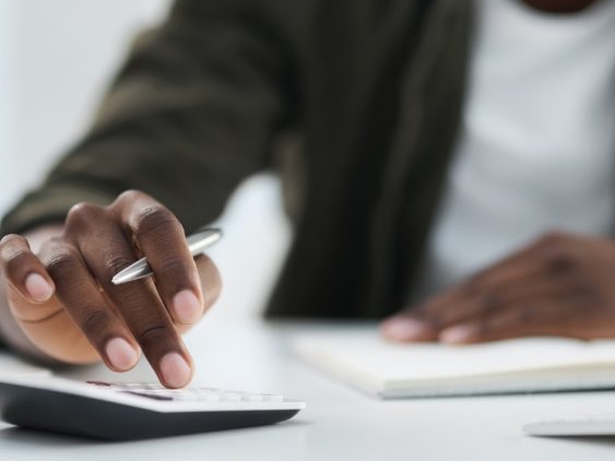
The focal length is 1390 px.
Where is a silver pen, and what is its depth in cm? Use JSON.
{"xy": [192, 246], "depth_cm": 66.6}
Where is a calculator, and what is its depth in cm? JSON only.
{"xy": [110, 406], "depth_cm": 55.0}
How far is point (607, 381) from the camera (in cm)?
71.4
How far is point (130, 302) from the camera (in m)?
0.64
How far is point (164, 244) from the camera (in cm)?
63.7
